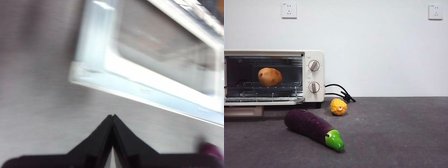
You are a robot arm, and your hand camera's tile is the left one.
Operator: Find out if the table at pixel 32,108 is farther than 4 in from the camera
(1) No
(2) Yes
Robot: 2
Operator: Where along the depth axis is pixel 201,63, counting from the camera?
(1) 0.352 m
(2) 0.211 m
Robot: 1
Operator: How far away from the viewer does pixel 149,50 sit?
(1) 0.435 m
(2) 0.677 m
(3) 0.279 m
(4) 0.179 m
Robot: 3
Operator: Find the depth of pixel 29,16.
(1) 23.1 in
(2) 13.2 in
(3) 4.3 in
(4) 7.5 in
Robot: 4
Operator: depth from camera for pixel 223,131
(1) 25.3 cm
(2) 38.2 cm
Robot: 2
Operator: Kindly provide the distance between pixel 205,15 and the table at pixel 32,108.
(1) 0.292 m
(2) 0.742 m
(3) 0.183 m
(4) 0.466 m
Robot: 1
